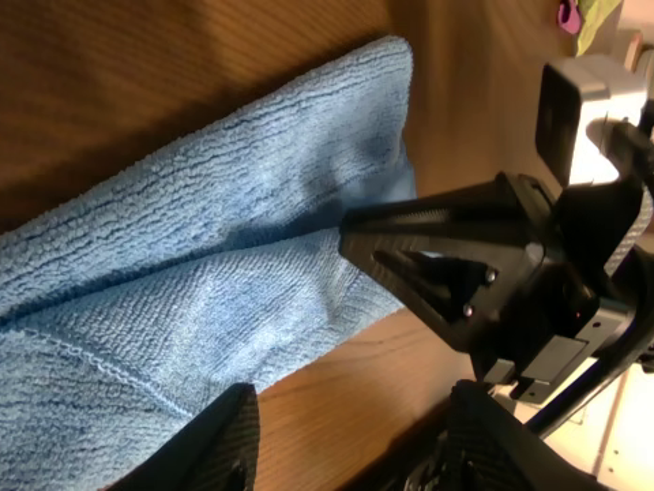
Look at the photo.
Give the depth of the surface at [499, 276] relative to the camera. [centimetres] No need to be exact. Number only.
18
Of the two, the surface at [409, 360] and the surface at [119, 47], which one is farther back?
surface at [409, 360]
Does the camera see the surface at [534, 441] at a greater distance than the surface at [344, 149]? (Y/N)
N
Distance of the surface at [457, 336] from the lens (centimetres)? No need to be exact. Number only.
20
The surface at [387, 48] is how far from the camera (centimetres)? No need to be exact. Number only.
23
